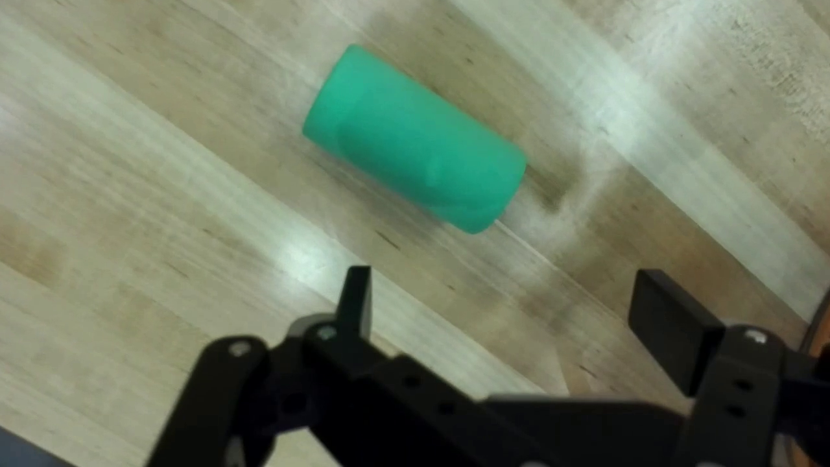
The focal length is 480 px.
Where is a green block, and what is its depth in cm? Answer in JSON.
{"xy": [415, 139], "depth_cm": 16.0}
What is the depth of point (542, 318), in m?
0.226
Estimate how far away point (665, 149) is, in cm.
19.5
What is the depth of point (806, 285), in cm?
21.7
